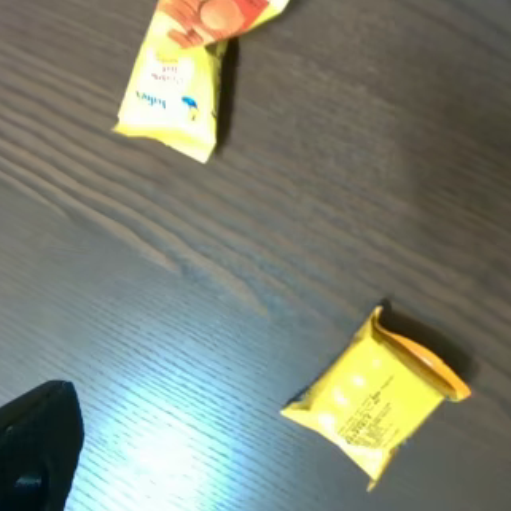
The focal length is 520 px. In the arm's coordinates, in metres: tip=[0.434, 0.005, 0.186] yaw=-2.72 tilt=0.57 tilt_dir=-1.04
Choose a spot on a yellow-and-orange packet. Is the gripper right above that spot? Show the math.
Yellow-and-orange packet: at (195, 48)
Where the gripper would land: (317, 325)
Offset right in the picture ≈ -0.066 m
Offset up in the picture ≈ 0.147 m
Picture right, in the arm's axes = (cos(yaw), sin(yaw)) = (cos(-2.72), sin(-2.72)) = (-0.912, -0.409)
Picture up, in the arm's axes = (-sin(yaw), cos(yaw)) = (0.409, -0.912)
Move = offset right × picture right + offset up × picture up = -0.066 × (-0.912, -0.409) + 0.147 × (0.409, -0.912) = (0.120, -0.107) m
New position = tip + move = (0.434, 0.005) + (0.120, -0.107) = (0.554, -0.102) m
Length of the move = √(0.120² + (-0.107)²) = 0.161 m
Lined up (within 0.02 m)? 0.161 ≥ 0.02, so no
